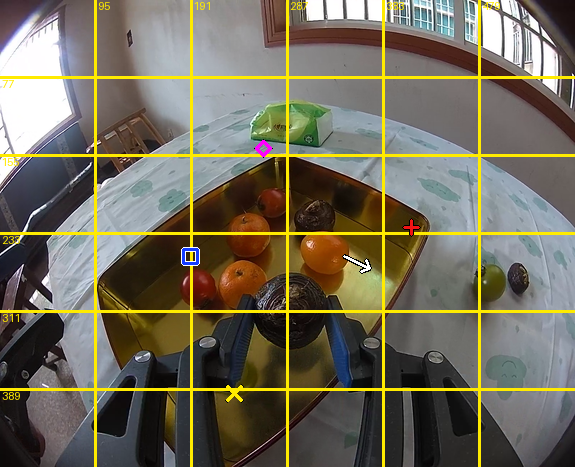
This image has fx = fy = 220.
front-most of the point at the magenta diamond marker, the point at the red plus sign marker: the point at the red plus sign marker
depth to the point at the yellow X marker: 4.9 inches
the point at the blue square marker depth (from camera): 8.2 inches
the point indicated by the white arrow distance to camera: 7.4 inches
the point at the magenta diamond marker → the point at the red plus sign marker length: 11.1 inches
